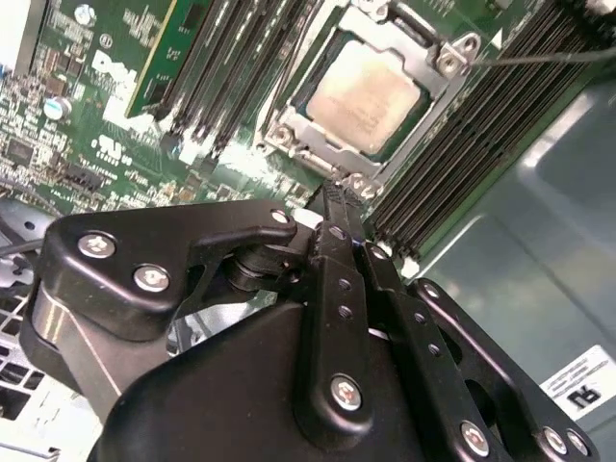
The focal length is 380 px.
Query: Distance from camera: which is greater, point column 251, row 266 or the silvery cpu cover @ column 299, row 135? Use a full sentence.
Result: Looking at point column 251, row 266 and the silvery cpu cover @ column 299, row 135, the one further back is the silvery cpu cover @ column 299, row 135.
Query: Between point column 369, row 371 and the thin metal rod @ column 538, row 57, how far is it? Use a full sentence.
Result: The actual distance between the thin metal rod @ column 538, row 57 and point column 369, row 371 is close to 0.178 m.
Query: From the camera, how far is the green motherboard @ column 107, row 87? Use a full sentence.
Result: From the viewpoint of this photo, the green motherboard @ column 107, row 87 is 0.176 m away.
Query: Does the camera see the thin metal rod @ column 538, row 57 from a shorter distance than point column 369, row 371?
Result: No
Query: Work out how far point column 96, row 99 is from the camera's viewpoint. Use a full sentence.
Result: The distance from the camera to point column 96, row 99 is 0.179 m.
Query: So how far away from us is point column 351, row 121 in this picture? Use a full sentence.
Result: The range from the camera to point column 351, row 121 is 0.182 m.
